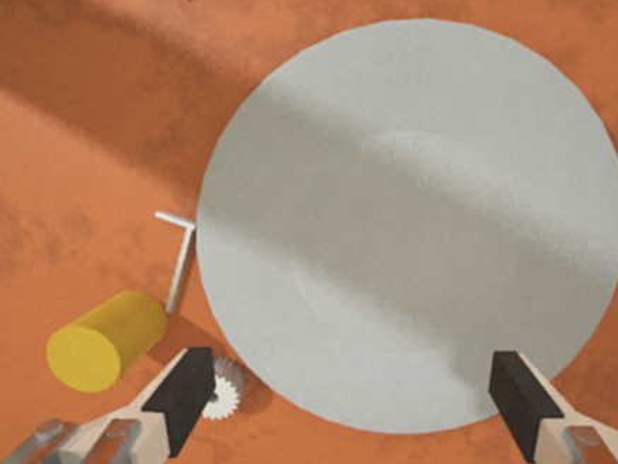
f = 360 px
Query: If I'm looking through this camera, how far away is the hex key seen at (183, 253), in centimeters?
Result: The hex key seen at (183, 253) sits about 23.9 cm away.
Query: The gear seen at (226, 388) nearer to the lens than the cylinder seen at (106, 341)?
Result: No
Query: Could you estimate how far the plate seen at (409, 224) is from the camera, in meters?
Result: It's roughly 0.214 m from the lens.
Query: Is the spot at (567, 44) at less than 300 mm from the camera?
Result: Yes
